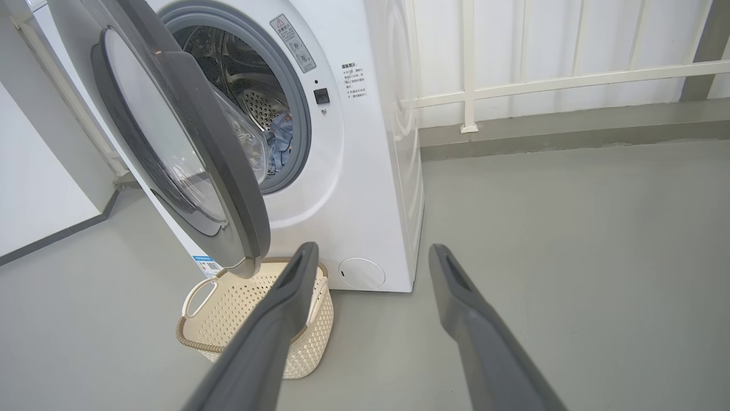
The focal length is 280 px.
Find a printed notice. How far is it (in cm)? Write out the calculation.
Location: (353, 75)
Edge pixels: (352, 63), (356, 97)
Span in the image = √((356 − 352)² + (97 − 63)²) = 34 px
True span ≈ 4.5 cm
Distance from the camera = focal length × true span / span in the image = 280 × 4.5 / 34 = 37.1 cm
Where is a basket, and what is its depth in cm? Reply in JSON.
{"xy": [206, 330], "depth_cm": 58.0}
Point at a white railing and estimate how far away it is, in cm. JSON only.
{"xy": [531, 86], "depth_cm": 106.6}
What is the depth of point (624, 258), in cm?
59.8
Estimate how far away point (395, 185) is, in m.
0.48
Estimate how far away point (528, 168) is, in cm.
102.1
